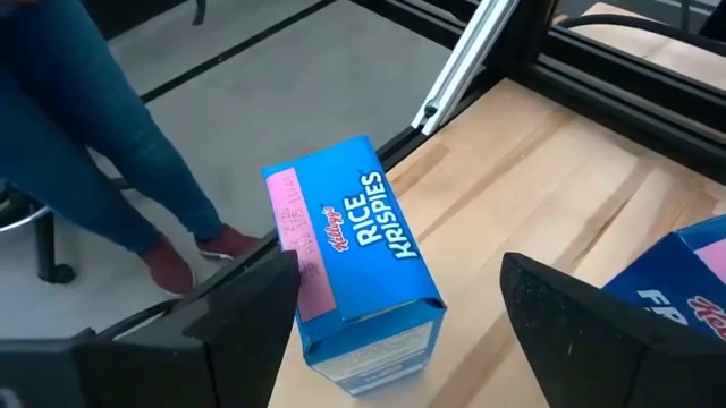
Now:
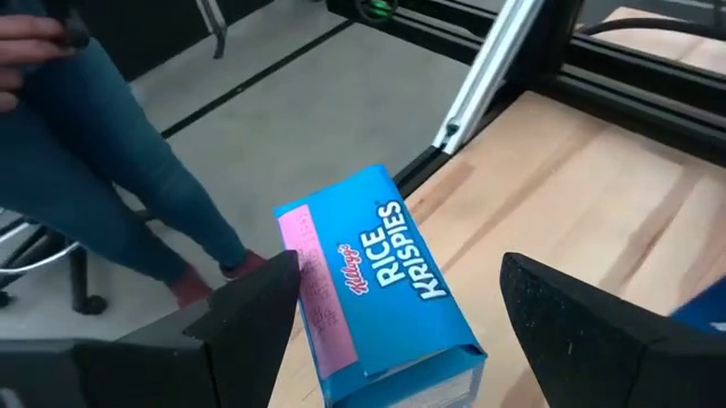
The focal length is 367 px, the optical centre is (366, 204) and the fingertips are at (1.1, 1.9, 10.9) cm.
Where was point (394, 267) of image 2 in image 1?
[373, 229]
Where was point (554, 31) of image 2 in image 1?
[533, 21]
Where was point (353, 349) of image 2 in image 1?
[332, 298]
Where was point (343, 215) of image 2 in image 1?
[328, 180]
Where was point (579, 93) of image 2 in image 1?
[552, 83]
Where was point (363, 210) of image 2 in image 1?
[347, 177]
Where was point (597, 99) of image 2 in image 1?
[568, 90]
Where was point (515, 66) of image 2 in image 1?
[494, 53]
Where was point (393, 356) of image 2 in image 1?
[365, 306]
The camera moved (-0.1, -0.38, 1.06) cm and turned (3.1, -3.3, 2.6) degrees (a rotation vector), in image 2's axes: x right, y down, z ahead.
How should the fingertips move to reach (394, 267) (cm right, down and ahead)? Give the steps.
Match in image 1: (373, 229)
Lens distortion: small
With the camera's turn undone = (373, 229) rotated by (-3.1, 3.3, -2.6) degrees = (396, 248)
Shift in y = 248 - 267 = -19 px
Pixels from centre = 248 - 204 = 44 px
Depth = (focal length × move down - pixels from centre × move ahead) / shift = (367 × (-0.38) - 44 × 1.06) / (-19) = (-139.46 - 46.64) / (-19) = -186.1 / (-19) = 9.8 cm
Right of the camera = (x - centre x) × depth / focal length = (394 - 366) × 9.8 / 367 = 0.7 cm
Down from the camera = (y - centre y) × depth / focal length = (267 - 204) × 9.8 / 367 = 1.7 cm
Offset = (right, down, depth) - fingertips = (0.7, 1.7, 9.8) - (1.1, 1.9, 10.9) = (-0.4, -0.2, -1.1) cm
Is that point where the fingertips would close? yes
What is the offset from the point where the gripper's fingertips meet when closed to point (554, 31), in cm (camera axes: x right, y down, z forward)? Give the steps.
Match in image 1: (533, 21)
Lens distortion: small
With the camera's turn undone = (533, 21) rotated by (-3.1, 3.3, -2.6) degrees = (546, 33)
Shift in x = 546 - 554 = -8 px, too small to triangulate
Depth ≈ 27.5 cm
Right of the camera ≈ 14.2 cm
Down from the camera ≈ -13.2 cm
Offset = (right, down, depth) - fingertips = (14.2, -13.2, 27.5) - (1.1, 1.9, 10.9) = (13.1, -15.1, 16.6) cm
Is that point where the fingertips would close? no
